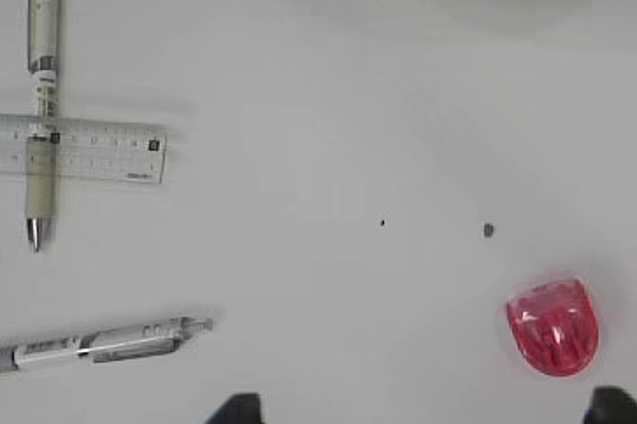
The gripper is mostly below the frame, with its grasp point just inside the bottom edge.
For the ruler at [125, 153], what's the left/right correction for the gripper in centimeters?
13.7 centimetres left
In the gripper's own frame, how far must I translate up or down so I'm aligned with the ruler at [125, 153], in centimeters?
6.4 centimetres down
